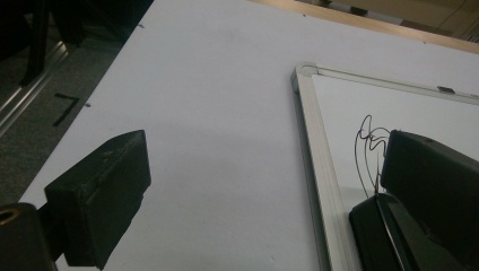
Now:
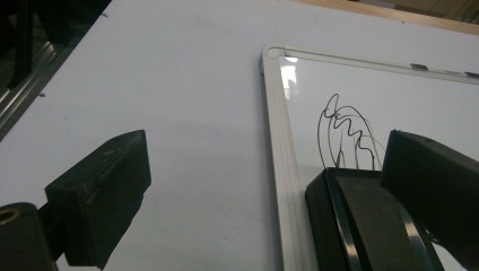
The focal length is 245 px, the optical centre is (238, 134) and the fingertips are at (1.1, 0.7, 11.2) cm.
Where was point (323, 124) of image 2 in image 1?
[359, 146]
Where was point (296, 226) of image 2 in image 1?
[344, 248]
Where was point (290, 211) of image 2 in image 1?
[337, 233]
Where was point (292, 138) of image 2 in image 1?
[331, 158]
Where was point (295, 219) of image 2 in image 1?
[342, 242]
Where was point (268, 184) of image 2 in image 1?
[309, 203]
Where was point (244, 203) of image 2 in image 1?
[288, 223]
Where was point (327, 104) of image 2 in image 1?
[361, 125]
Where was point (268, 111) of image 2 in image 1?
[307, 130]
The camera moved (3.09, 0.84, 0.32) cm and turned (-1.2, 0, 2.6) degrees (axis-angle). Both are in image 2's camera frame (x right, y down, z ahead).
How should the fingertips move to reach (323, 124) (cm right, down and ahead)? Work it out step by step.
Same point in image 1: (359, 146)
Lens distortion: small
Without the rotation = (359, 146) rotated by (1.2, 0, -2.6) degrees = (359, 135)
Parallax in x = 359 - 323 = 36 px
Pixels from centre = 359 - 238 = 121 px
Depth = (focal length × move right - pixels from centre × move ahead) / parallax = (245 × 3.09 - 121 × 0.32) / 36 = (757.05 - 38.72) / 36 = 718.33 / 36 = 20.0 cm
Right of the camera = (x - centre x) × depth / focal length = (323 - 238) × 20.0 / 245 = 6.9 cm
Down from the camera = (y - centre y) × depth / focal length = (124 - 134) × 20.0 / 245 = -0.8 cm
Offset = (right, down, depth) - fingertips = (6.9, -0.8, 20.0) - (1.1, 0.7, 11.2) = (5.8, -1.5, 8.8) cm
If I closed now, would that point be between the fingertips? no
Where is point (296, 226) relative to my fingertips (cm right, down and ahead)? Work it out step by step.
Same point in image 1: (344, 248)
Lens distortion: small
Without the rotation = (344, 248) rotated by (1.2, 0, -2.6) degrees = (348, 237)
Parallax in x = 348 - 296 = 52 px
Pixels from centre = 348 - 238 = 110 px
Depth = (focal length × move right - pixels from centre × move ahead) / parallax = (245 × 3.09 - 110 × 0.32) / 52 = (757.05 - 35.2) / 52 = 721.85 / 52 = 13.9 cm
Right of the camera = (x - centre x) × depth / focal length = (296 - 238) × 13.9 / 245 = 3.3 cm
Down from the camera = (y - centre y) × depth / focal length = (226 - 134) × 13.9 / 245 = 5.2 cm
Offset = (right, down, depth) - fingertips = (3.3, 5.2, 13.9) - (1.1, 0.7, 11.2) = (2.2, 4.5, 2.7) cm
If I closed now, would that point be between the fingertips? no
